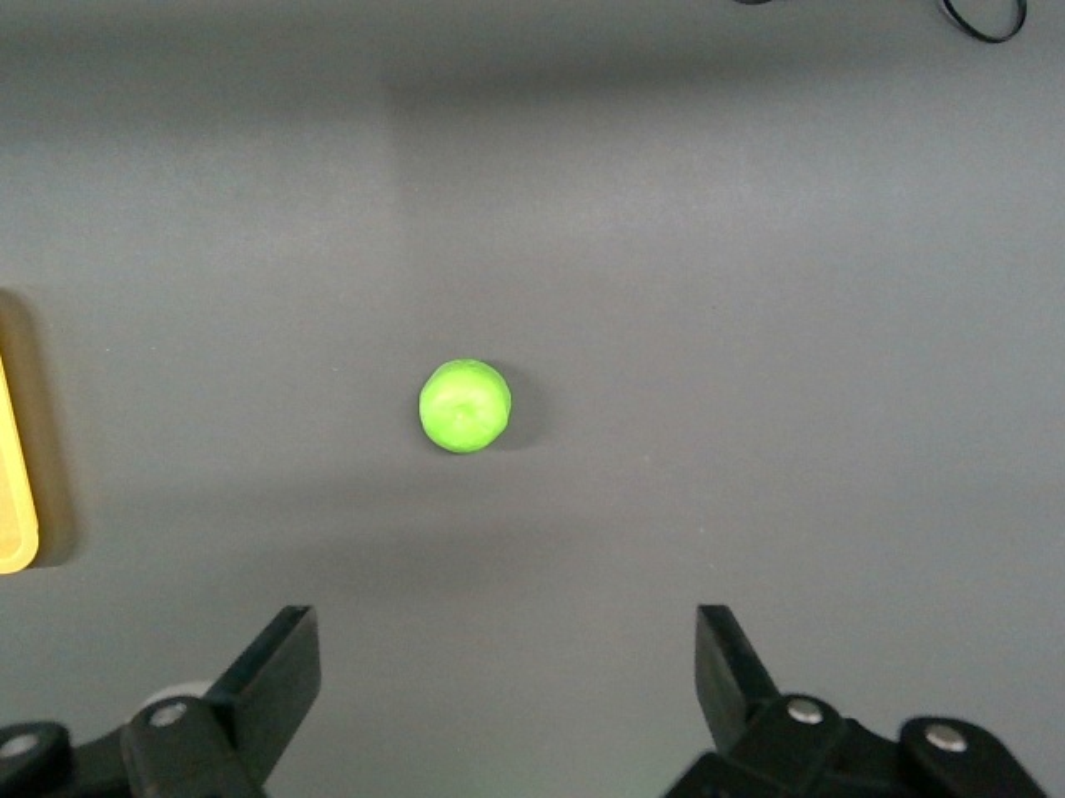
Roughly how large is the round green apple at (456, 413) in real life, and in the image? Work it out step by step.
True size ≈ 7.8 cm
Endpoints: (430, 440), (498, 373)
Size in the image = √((498 − 430)² + (440 − 373)²) = 95 px
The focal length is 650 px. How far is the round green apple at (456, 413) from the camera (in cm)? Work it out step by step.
Depth = focal length × true size / size in the image = 650 × 7.8 / 95 = 53.4 cm
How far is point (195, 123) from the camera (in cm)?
53.8
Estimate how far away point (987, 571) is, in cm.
60.3
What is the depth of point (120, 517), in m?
0.607
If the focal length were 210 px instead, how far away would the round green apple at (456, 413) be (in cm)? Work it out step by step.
Depth = focal length × true size / size in the image = 210 × 7.8 / 95 = 17.2 cm
